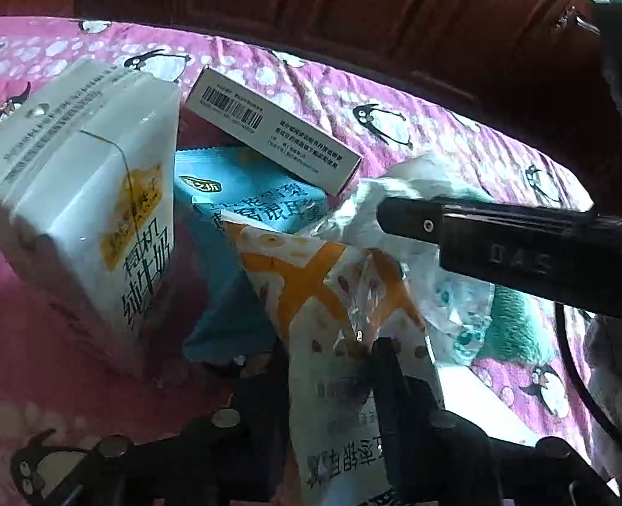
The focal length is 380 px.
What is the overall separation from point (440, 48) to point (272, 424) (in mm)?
1328

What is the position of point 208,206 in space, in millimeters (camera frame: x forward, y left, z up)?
(160, 45, 21)

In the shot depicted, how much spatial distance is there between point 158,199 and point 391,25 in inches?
48.06

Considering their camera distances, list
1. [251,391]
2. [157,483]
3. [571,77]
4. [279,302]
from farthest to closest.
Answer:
1. [571,77]
2. [279,302]
3. [251,391]
4. [157,483]

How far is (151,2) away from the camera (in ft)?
3.03

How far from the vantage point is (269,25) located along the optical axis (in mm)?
1049

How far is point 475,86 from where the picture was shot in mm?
1215

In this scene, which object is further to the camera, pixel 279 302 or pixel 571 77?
pixel 571 77

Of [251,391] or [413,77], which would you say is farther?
[413,77]

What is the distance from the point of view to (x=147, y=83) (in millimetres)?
74

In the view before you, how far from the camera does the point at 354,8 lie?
99.0 cm

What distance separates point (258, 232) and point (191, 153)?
0.286 feet

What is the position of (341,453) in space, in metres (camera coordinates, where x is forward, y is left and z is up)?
(0.095, -0.008, -0.056)

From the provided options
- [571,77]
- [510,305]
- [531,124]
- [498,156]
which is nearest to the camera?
[510,305]

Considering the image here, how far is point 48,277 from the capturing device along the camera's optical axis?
68 millimetres

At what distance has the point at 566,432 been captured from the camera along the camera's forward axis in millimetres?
195

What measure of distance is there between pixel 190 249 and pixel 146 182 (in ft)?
0.35

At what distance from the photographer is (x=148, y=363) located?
152 millimetres

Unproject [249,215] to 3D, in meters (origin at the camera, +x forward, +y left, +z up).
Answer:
(0.156, 0.026, 0.016)

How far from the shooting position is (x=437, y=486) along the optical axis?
62mm

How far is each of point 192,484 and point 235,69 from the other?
11.23 inches

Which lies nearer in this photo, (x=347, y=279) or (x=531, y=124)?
(x=347, y=279)

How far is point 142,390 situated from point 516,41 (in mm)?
1412
